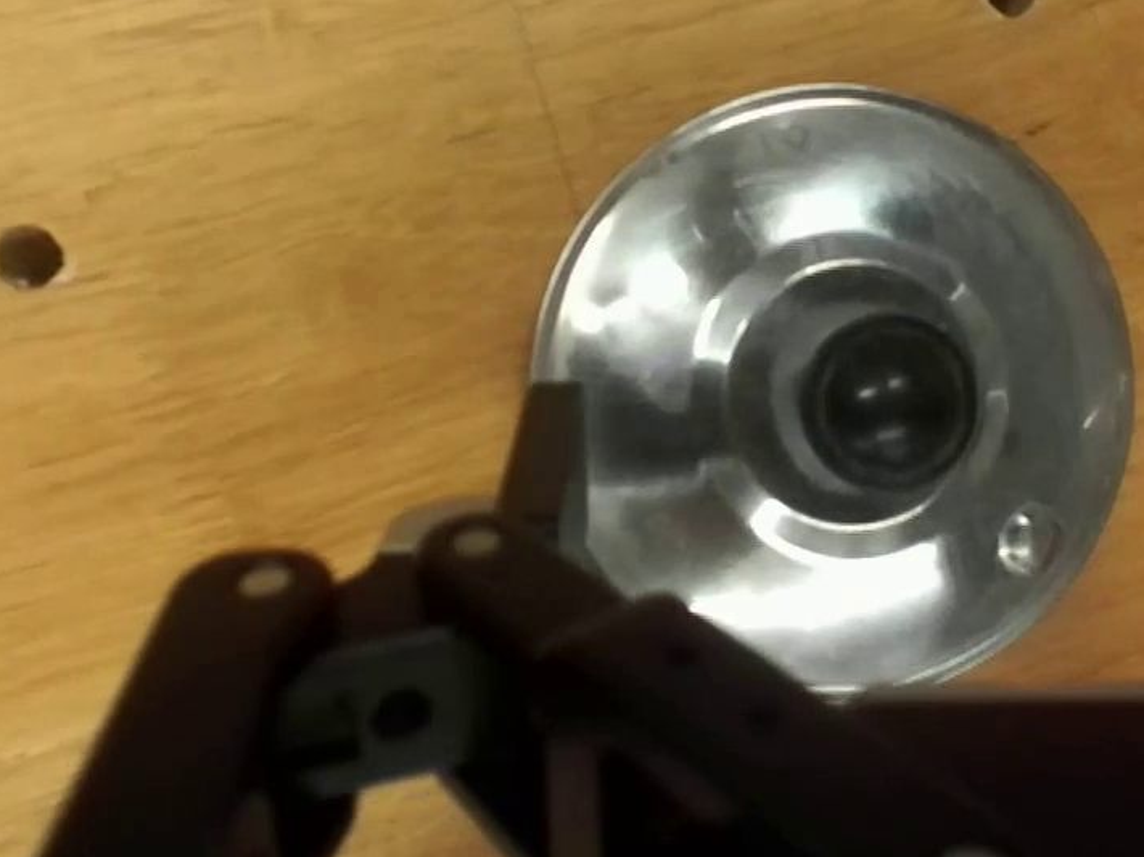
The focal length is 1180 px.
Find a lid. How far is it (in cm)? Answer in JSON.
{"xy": [848, 357], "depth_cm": 18.5}
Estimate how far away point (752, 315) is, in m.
0.185
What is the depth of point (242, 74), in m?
0.182
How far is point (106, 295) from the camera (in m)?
0.179
